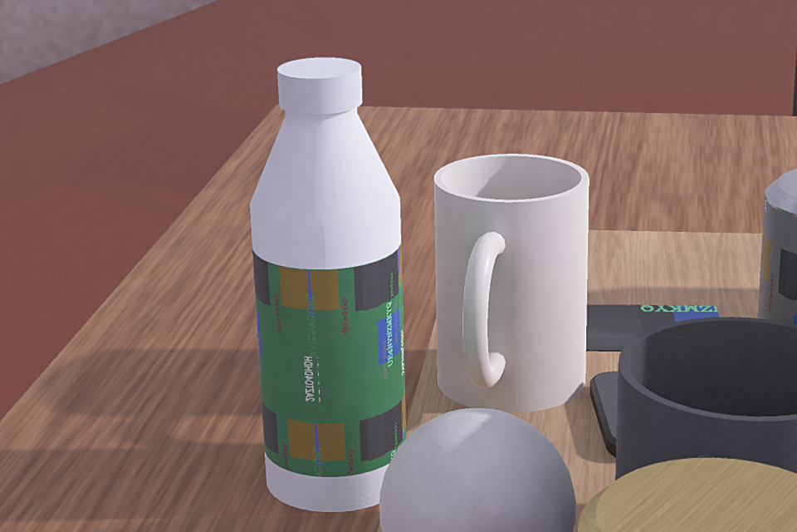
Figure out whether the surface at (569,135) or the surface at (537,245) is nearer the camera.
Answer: surface at (537,245)
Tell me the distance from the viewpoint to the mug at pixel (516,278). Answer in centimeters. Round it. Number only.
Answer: 68
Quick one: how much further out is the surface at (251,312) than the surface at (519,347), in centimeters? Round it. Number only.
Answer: 12
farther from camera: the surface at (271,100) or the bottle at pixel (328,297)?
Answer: surface at (271,100)
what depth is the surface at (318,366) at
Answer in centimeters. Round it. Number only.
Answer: 61
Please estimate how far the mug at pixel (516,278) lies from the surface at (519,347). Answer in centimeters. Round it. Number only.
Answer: 3
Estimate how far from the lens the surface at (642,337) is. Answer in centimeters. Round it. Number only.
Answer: 55
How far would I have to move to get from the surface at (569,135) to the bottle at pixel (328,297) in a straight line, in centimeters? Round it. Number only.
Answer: 51
